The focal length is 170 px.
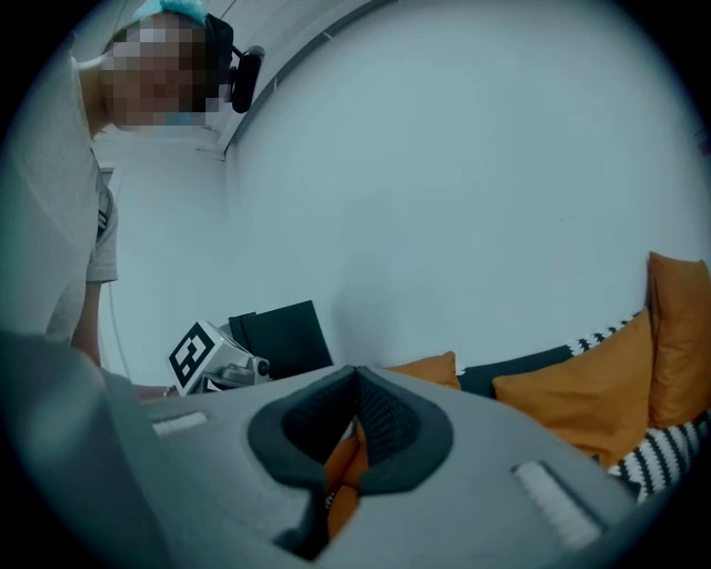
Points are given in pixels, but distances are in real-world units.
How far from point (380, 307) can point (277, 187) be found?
912 mm

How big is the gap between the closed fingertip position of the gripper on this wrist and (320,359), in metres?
0.75

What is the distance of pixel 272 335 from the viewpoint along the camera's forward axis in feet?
2.00

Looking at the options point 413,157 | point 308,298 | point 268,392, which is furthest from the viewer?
point 308,298

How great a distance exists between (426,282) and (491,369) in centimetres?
35.9

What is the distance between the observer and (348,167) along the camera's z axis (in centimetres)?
61.5

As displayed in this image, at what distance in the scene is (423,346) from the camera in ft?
1.81

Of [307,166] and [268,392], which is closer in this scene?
[268,392]

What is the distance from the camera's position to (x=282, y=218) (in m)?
0.87

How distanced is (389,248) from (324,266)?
31.1 centimetres

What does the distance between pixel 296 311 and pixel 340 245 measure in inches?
14.21

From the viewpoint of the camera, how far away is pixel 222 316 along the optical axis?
101.8 cm

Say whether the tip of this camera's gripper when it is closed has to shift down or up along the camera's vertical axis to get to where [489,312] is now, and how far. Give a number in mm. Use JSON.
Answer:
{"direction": "down", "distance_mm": 38}

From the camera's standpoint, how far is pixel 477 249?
1.419ft

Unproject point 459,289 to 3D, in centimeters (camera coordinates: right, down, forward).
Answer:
(31.9, 1.9, 47.4)

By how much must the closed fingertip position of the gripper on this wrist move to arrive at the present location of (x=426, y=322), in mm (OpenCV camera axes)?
(243, 83, 435)

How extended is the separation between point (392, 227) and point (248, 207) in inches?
45.20

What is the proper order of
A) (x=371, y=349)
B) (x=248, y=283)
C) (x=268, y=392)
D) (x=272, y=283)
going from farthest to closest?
(x=248, y=283), (x=272, y=283), (x=371, y=349), (x=268, y=392)

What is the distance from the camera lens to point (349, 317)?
2.331 feet

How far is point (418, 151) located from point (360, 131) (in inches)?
11.15

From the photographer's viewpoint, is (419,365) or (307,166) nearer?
(419,365)

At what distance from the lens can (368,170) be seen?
1.886 ft

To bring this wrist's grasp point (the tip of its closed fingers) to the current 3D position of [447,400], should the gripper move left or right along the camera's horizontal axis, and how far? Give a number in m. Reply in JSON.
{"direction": "right", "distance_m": 0.049}

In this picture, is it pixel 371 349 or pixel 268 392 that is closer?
pixel 268 392

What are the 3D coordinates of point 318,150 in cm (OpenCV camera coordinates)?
(-19.0, -65.2, 68.3)

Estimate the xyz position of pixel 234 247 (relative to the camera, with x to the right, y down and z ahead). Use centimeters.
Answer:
(-101.6, -30.0, 119.6)

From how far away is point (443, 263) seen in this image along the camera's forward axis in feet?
1.61
